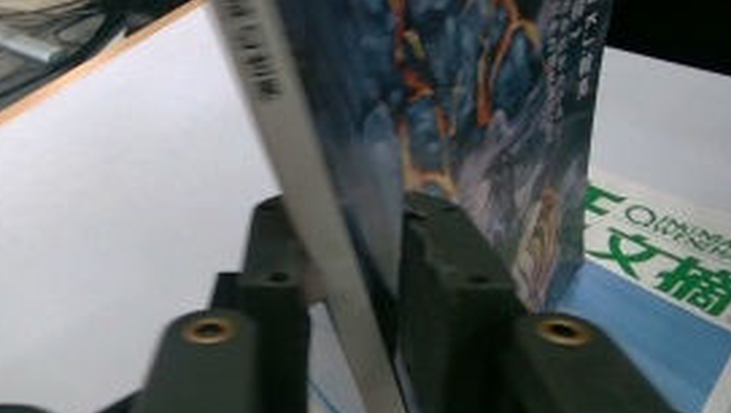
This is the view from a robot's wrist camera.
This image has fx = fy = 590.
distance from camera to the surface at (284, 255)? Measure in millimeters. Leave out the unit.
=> 88
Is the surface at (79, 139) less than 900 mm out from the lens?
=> yes
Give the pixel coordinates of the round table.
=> not in frame
